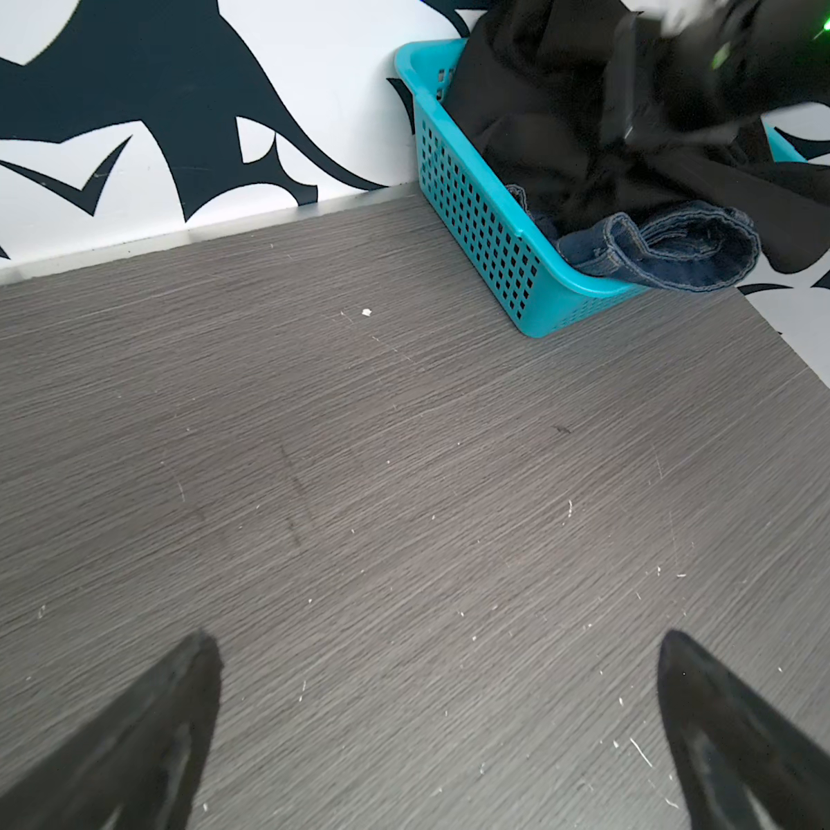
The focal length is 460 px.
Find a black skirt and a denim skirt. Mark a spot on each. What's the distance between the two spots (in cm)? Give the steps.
Black skirt: at (554, 106), depth ≈ 37.3 cm
Denim skirt: at (678, 247), depth ≈ 30.2 cm
Difference across the image ≈ 14.2 cm
Depth difference = 37.3 − 30.2 = 7.1 cm
Total distance = √(difference across the image² + depth difference²) = √(14.2² + 7.1²) = 15.9 cm
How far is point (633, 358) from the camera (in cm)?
43.1
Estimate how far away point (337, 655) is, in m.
0.263
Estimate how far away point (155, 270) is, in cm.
36.3
